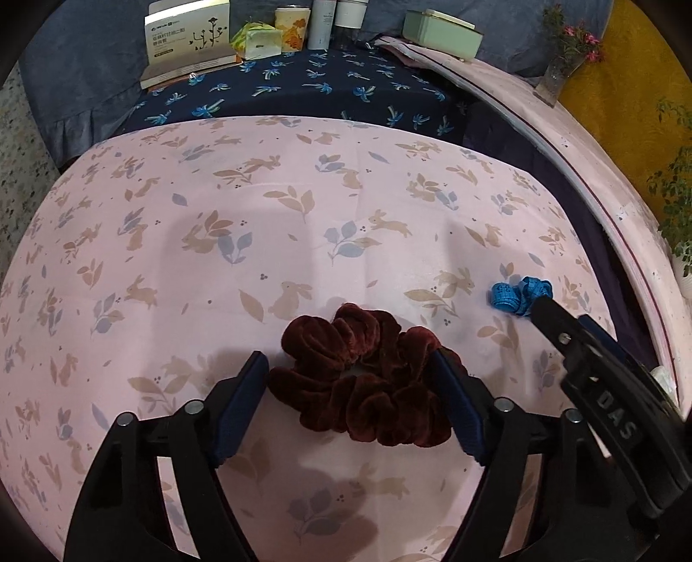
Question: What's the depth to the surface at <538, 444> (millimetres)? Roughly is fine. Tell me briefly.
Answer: Measured from the camera, the surface at <538, 444> is 54 millimeters away.

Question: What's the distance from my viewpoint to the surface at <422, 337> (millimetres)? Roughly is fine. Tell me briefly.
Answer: The distance between the lens and the surface at <422, 337> is 114 millimeters.

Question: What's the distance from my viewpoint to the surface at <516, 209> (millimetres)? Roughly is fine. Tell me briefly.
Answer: The depth of the surface at <516, 209> is 218 millimeters.

